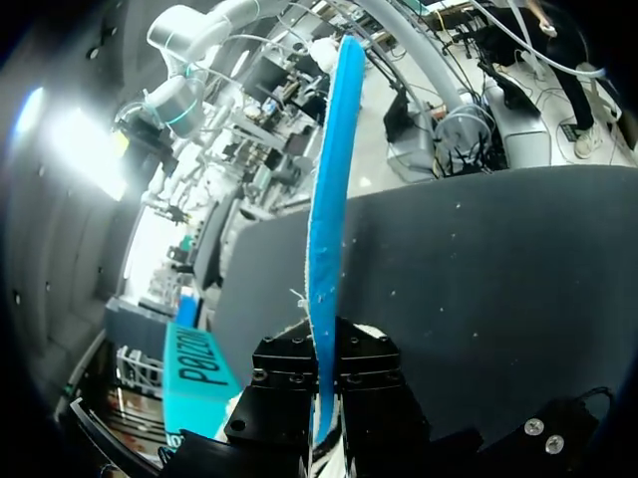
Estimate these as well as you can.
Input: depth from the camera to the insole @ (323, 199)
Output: About 6.7 cm.
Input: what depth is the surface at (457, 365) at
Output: About 11.4 cm.
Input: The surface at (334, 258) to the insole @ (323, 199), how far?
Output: About 2.0 cm.
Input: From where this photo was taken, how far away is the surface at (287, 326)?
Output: About 28.9 cm.
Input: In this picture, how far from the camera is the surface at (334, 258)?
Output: About 7.2 cm.
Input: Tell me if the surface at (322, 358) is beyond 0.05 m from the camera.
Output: Yes.
